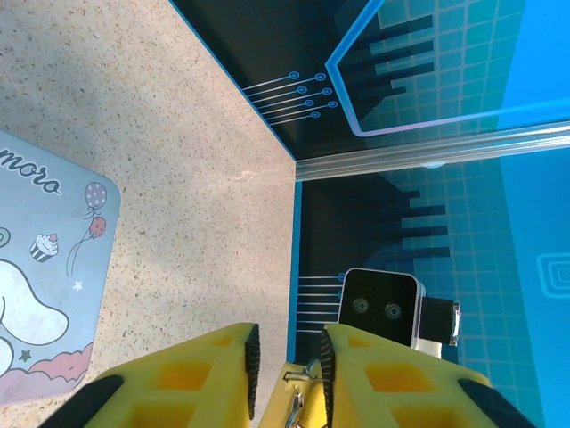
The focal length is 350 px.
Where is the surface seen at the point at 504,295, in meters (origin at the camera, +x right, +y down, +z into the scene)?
(0.385, 0.144, 0.602)

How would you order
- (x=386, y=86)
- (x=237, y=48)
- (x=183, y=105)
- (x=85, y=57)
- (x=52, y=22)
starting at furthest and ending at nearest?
1. (x=386, y=86)
2. (x=237, y=48)
3. (x=183, y=105)
4. (x=85, y=57)
5. (x=52, y=22)

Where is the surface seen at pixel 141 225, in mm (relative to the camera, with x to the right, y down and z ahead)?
(-145, 12, 348)

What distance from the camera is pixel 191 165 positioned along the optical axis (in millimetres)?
432

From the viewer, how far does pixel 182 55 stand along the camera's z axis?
1.425 ft

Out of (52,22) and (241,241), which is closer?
(52,22)

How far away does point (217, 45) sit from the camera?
1.674 ft

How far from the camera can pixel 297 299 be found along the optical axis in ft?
2.45

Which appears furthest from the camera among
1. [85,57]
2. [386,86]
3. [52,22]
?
[386,86]

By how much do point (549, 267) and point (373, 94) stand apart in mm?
423

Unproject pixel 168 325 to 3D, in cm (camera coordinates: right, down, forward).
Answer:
(-12.5, 12.1, 37.1)

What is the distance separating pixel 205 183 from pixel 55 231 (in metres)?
0.27

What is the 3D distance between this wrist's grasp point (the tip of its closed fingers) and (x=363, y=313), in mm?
111

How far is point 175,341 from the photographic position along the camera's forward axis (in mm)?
378

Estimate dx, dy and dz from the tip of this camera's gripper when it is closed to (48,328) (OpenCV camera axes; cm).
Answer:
(-12.8, 2.7, 9.0)

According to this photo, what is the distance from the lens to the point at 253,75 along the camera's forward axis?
56.8cm

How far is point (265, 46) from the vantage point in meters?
0.51

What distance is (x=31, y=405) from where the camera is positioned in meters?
0.24

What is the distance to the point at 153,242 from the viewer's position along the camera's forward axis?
0.36 meters

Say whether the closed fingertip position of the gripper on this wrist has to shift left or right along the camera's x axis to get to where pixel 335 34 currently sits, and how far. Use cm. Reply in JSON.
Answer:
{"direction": "right", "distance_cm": 7.0}

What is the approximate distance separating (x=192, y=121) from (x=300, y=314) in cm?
46.6

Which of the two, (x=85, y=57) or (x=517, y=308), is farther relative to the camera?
(x=517, y=308)

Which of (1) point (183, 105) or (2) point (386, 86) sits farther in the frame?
(2) point (386, 86)

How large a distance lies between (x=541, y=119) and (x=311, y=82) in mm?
436

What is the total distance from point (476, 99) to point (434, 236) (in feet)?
0.86

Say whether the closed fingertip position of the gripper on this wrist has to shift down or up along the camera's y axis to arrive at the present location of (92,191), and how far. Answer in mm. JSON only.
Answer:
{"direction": "up", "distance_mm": 48}

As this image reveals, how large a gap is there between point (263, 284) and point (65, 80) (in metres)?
0.41
